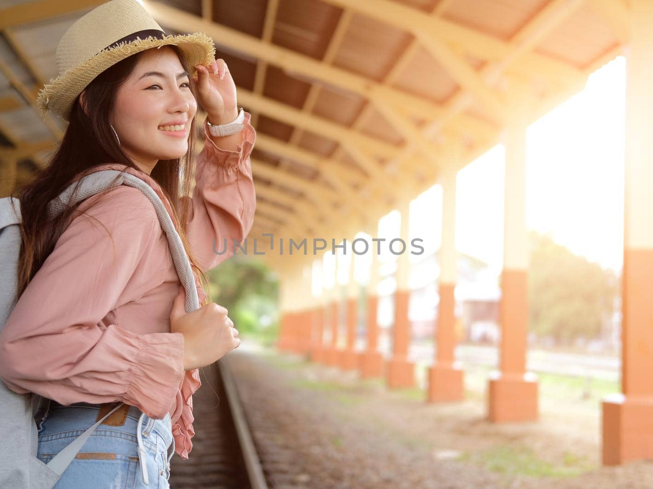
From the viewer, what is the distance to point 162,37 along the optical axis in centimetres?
119

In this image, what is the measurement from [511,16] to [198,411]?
6.93m

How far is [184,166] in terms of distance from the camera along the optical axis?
4.83ft

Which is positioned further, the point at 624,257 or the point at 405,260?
the point at 405,260

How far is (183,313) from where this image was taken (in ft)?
3.68

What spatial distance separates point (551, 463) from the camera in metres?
6.62

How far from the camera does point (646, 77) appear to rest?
6112 mm

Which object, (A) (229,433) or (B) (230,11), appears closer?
(A) (229,433)

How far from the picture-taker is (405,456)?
22.9 ft

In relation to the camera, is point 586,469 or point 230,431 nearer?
point 586,469

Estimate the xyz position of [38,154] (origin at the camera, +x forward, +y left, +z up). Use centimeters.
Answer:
(1360, 599, 188)

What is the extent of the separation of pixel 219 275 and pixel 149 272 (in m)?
36.7

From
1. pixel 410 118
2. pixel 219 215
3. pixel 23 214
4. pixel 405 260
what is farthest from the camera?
pixel 405 260

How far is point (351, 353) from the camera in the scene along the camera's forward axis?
19248 mm

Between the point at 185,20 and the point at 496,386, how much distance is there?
703cm

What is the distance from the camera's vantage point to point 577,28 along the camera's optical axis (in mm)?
7461

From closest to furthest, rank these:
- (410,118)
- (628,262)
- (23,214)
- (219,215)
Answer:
(23,214)
(219,215)
(628,262)
(410,118)

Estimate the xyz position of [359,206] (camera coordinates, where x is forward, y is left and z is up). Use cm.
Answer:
(1532, -76, 89)

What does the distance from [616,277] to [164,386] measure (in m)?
19.8

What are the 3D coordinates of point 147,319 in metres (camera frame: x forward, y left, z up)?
(1.13, 0.31, -0.13)

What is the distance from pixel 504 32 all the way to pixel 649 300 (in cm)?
395

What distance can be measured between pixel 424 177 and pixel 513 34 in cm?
597

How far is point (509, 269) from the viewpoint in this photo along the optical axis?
30.0ft
